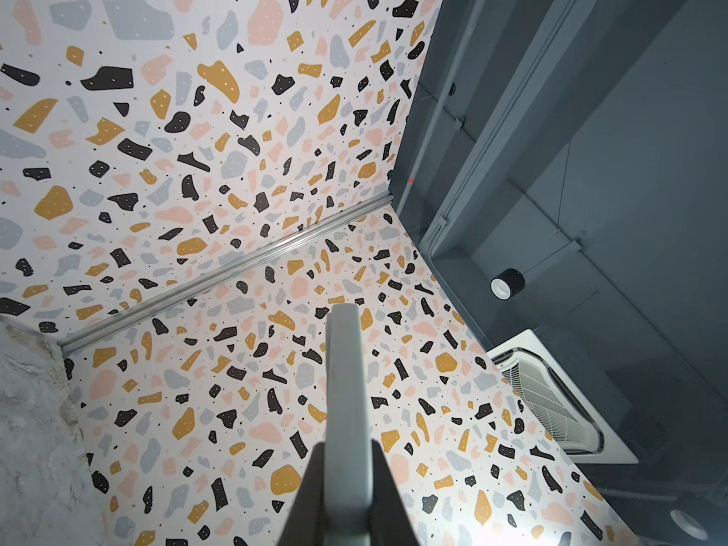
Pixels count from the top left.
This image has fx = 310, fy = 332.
Can you tell if the surface at x=602, y=296 is more than 590 cm away from the camera? Answer yes or no.
Answer: no
Tell me if the surface at x=577, y=403 is beyond 87 cm from the camera. Answer yes or no.
Answer: yes
Report the depth value at the surface at x=318, y=328. Give it in cm. Answer in a sentence.
Answer: The camera sees the surface at x=318, y=328 at a depth of 82.3 cm.
How long would a straight line from the surface at x=577, y=403 to the surface at x=646, y=353 be, in cm? Answer in a sentence.
Answer: A straight line from the surface at x=577, y=403 to the surface at x=646, y=353 would be 73.8 cm long.
What is the direct line distance between the surface at x=204, y=376 and the surface at x=115, y=315, in cm? Answer in a sentence.
Answer: The distance separating the surface at x=204, y=376 and the surface at x=115, y=315 is roughly 25.3 cm.
the depth at the surface at x=204, y=376, in cm? Answer in a sentence.
Answer: The range from the camera to the surface at x=204, y=376 is 70.4 cm.
Which of the surface at x=646, y=353 or the surface at x=115, y=315 is the shorter distance from the camera? Answer in a sentence.
Answer: From the camera's viewpoint, the closer of the surface at x=646, y=353 and the surface at x=115, y=315 is the surface at x=115, y=315.
